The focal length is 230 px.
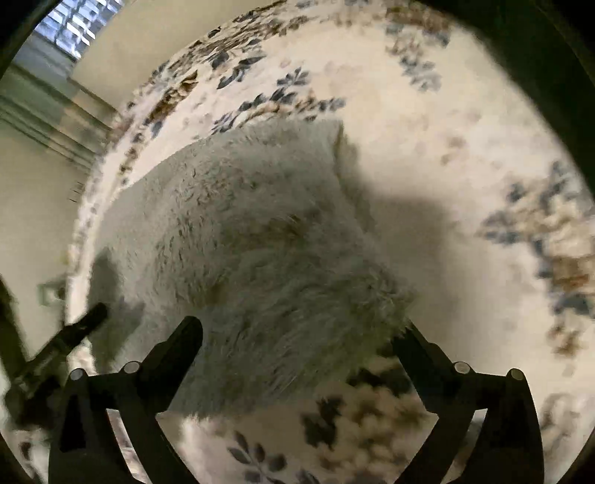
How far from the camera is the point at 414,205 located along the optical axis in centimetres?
11.1

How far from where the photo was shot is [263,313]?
0.114 m

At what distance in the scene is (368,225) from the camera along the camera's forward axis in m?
0.119

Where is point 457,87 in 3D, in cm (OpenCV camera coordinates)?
(12.4, -12.7, 11.0)

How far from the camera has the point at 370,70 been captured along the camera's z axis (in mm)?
139

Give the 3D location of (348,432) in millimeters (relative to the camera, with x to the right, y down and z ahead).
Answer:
(28, 99, 96)

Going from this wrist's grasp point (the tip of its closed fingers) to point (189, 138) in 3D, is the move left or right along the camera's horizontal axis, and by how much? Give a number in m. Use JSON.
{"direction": "left", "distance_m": 0.115}

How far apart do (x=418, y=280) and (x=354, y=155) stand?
8.3 centimetres

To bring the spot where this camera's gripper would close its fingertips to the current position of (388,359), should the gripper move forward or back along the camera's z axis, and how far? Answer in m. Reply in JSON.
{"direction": "back", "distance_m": 0.027}

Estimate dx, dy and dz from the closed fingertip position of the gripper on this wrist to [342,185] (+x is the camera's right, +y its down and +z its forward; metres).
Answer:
(0.025, -0.076, 0.000)

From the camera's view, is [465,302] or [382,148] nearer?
[465,302]

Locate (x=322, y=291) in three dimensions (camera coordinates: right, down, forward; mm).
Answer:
(12, 19, 110)

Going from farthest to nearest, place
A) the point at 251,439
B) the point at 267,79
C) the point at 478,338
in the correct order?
the point at 267,79
the point at 251,439
the point at 478,338

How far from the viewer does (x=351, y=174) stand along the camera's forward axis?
12.8 centimetres

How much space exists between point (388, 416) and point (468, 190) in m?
0.131

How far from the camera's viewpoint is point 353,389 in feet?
0.337

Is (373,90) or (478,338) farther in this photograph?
(373,90)

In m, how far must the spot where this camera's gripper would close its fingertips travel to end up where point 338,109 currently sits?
0.143

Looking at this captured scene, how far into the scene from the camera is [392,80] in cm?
13.1

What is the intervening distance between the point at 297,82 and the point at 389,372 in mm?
228

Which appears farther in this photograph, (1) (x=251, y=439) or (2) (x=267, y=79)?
(2) (x=267, y=79)

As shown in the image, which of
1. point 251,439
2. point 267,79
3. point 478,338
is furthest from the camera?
point 267,79

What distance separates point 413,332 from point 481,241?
2.43 inches

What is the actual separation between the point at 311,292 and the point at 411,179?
0.274 ft

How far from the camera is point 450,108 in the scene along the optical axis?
11.1cm

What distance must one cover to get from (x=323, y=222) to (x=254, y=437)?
0.141 meters

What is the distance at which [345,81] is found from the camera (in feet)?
0.474
